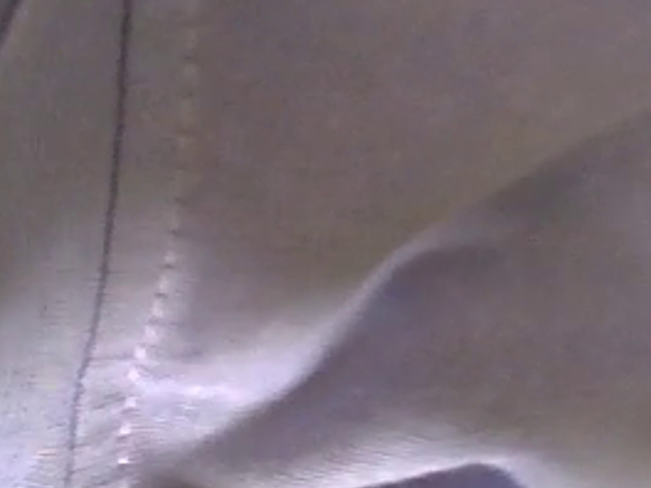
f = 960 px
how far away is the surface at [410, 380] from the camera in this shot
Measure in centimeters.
8.8
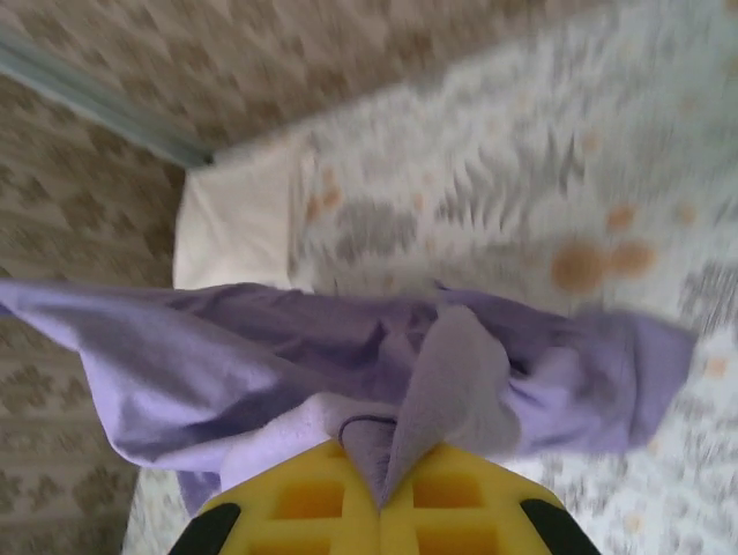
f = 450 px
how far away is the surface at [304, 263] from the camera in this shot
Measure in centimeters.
60.0
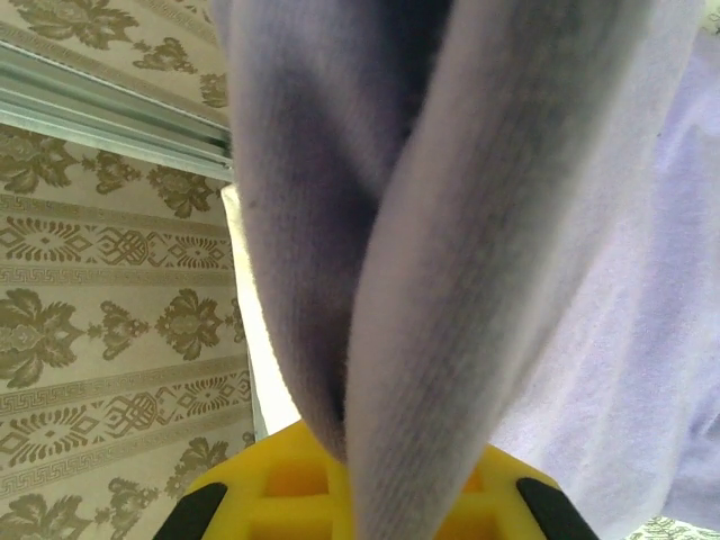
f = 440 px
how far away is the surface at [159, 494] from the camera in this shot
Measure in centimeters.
36.9
